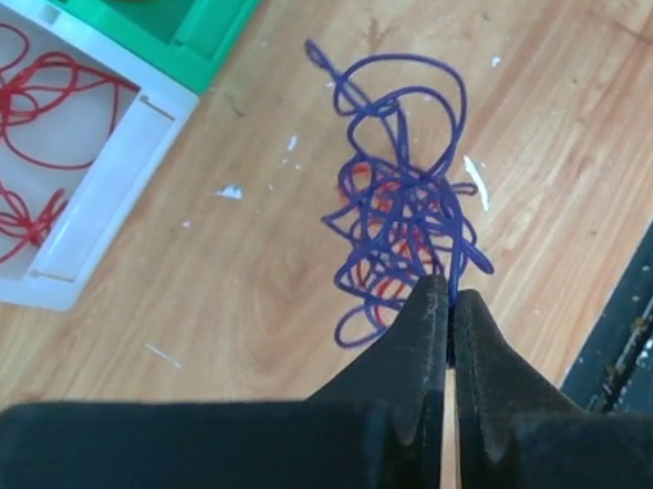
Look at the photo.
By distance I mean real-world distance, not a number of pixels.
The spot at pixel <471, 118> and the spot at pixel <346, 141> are 0.07 m apart.
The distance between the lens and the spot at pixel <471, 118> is 0.37 m.
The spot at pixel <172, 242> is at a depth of 0.37 m.
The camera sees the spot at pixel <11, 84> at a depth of 0.35 m.
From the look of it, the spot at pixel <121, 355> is 0.38 m from the camera.
